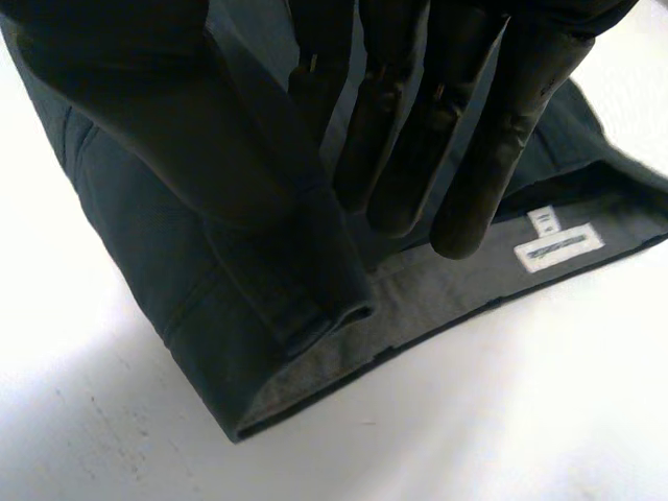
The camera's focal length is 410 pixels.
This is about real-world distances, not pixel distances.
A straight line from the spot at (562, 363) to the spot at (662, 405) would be 6 cm long.
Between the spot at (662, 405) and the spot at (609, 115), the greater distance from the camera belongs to the spot at (609, 115).
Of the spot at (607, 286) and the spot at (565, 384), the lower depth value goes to the spot at (565, 384).
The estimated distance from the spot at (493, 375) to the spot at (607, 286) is 11 cm.
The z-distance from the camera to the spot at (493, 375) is 20 cm.
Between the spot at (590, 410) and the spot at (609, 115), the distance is 27 cm.
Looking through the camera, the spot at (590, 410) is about 21 cm away.
